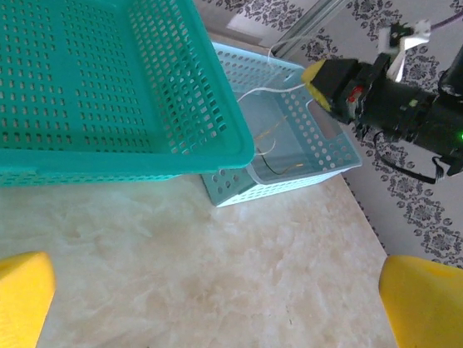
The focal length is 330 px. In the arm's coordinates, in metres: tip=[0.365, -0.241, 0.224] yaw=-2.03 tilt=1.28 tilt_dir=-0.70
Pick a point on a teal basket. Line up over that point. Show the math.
Teal basket: at (91, 79)
Spot straight below the gripper: below the image
Gap right in the image ≈ -0.035 m
Gap up in the image ≈ 0.275 m
Image right, in the arm's axes = (cos(yaw), sin(yaw)) = (cos(-2.03), sin(-2.03)) = (-0.443, -0.896)
Image up, in the arm's axes = (-sin(yaw), cos(yaw)) = (0.896, -0.443)
Move = gap right × image right + gap up × image up = -0.035 × (-0.443, -0.896) + 0.275 × (0.896, -0.443) = (0.262, -0.090) m
Target = tip + move = (0.365, -0.241) + (0.262, -0.090) = (0.627, -0.331) m
Distance to move = √(0.262² + (-0.090)²) = 0.277 m
Already lined up (within 0.02 m)? 0.277 ≥ 0.02, so no
